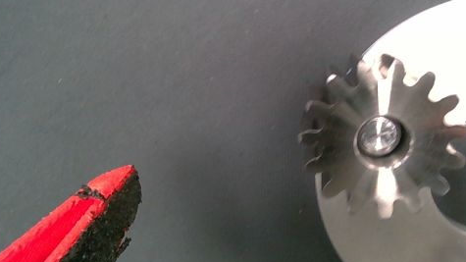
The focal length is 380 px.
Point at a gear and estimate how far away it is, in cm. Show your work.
Pixel: (376, 135)
Endpoints: (365, 62), (399, 198)
Apparent span = √((399 - 365)² + (198 - 62)²) = 140 px
Actual span ≈ 4.1 cm
Distance = focal length × actual span / apparent span = 380 × 4.1 / 140 = 11.1 cm
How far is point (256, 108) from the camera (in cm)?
14.6
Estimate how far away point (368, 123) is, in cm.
10.7
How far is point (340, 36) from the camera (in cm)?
14.0
